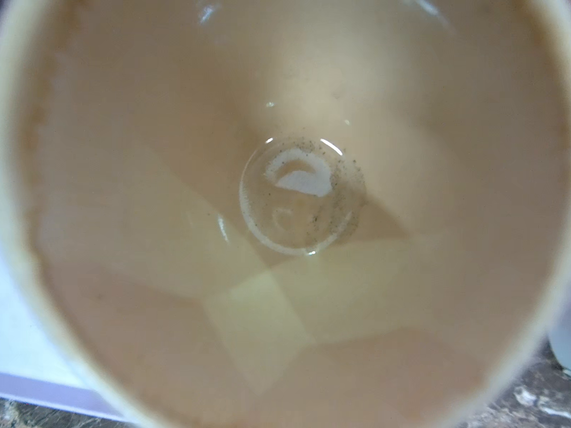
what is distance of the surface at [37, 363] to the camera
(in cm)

19.3 centimeters from the camera.

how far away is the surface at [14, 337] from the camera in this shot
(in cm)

Roughly 19.4 centimeters.

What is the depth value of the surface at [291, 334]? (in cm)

7.3 centimeters.

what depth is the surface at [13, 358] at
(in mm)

I'd estimate 194 millimeters.

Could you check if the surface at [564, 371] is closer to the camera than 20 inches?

yep

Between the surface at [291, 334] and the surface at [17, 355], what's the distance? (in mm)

253 millimeters

